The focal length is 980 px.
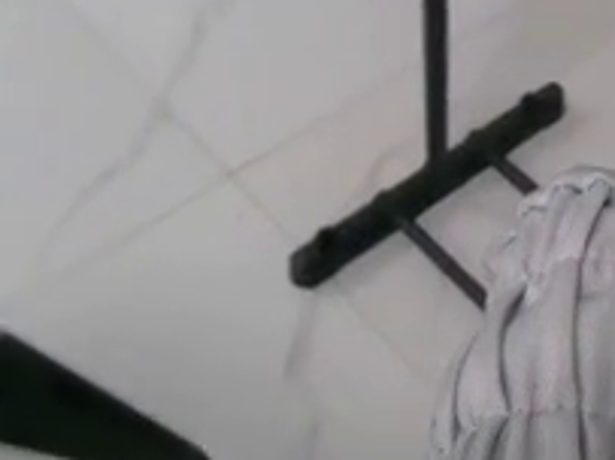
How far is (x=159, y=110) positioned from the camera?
1272 millimetres

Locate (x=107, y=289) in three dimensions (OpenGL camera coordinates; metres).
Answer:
(-0.205, -0.065, -1.140)

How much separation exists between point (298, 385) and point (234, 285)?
0.143 metres

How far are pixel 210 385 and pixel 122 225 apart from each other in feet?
0.756

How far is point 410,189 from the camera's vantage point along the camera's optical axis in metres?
1.121

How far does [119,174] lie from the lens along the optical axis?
1.224m

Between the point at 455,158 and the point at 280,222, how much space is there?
214mm

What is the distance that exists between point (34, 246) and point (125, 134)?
173mm

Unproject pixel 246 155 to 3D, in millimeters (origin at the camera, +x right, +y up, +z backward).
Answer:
(-64, 88, -1220)

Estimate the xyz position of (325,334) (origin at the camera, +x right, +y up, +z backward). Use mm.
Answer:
(24, -112, -1078)

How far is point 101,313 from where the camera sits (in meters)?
1.124

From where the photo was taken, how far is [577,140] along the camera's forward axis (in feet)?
3.871

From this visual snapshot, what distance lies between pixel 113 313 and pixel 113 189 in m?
0.163

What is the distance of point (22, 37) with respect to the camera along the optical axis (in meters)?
1.353

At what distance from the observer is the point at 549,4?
130.8cm

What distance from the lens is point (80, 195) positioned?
1.210 metres

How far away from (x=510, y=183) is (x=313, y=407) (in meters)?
0.352

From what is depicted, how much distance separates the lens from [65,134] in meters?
1.262
